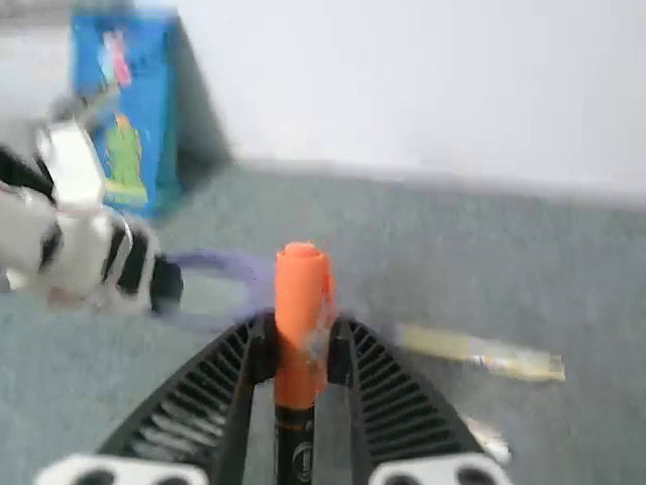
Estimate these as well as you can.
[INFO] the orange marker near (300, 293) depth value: 4.9 inches
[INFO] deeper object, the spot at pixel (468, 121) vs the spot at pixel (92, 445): the spot at pixel (468, 121)
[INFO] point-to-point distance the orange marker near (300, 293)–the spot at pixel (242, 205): 22.0 inches
